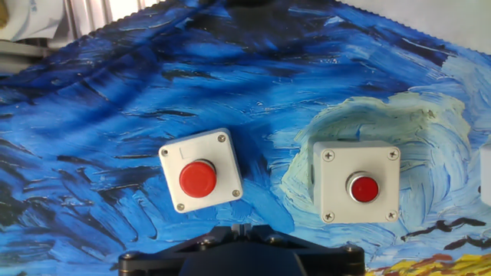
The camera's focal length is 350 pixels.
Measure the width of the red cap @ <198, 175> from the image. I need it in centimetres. 3.3 centimetres
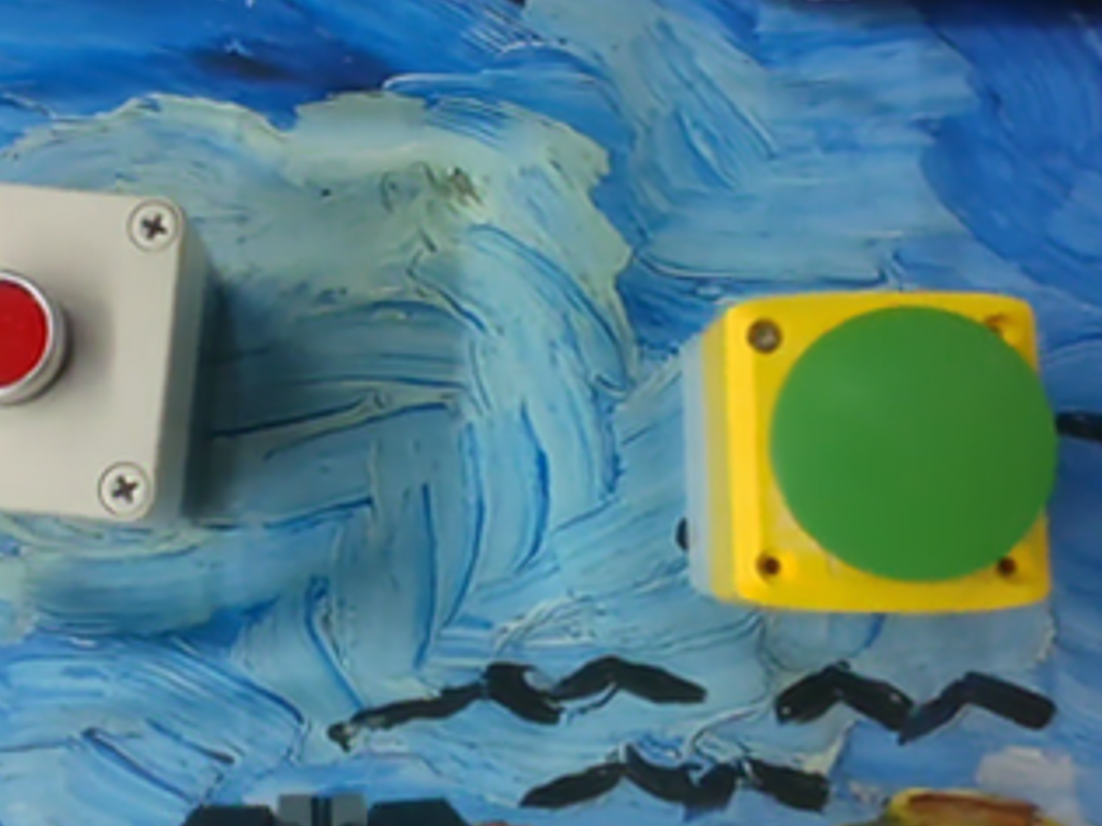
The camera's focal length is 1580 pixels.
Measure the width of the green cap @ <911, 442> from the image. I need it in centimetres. 6.0 centimetres
